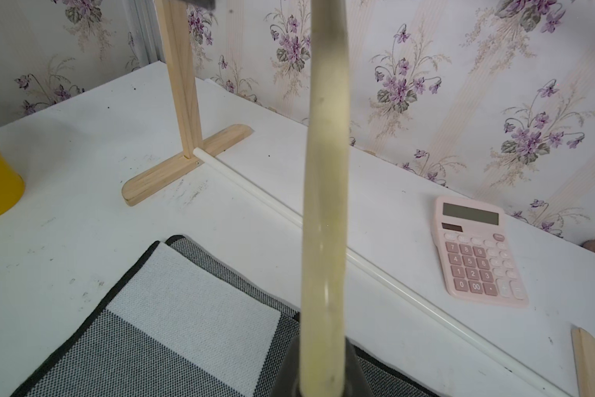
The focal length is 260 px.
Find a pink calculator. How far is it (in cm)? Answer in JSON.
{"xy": [469, 234], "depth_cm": 39.7}
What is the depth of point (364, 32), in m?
0.444
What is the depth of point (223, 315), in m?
0.270
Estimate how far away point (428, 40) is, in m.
0.418
